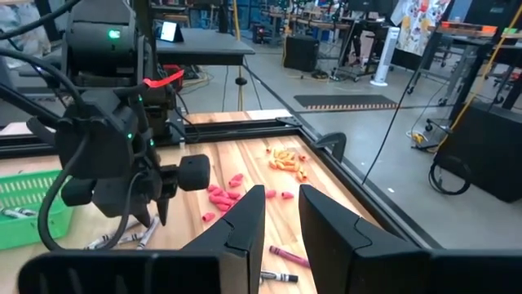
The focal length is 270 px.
### Is a leftward move in the image the correct choice for getting from the pinkish-red crayon at <278, 251> to the silvery-grey crayon at <148, 235>?
yes

### With the origin at the silvery-grey crayon at <148, 235> and x increasing to the right in the image, is the pinkish-red crayon at <278, 251>'s x coordinate negative or positive?
positive

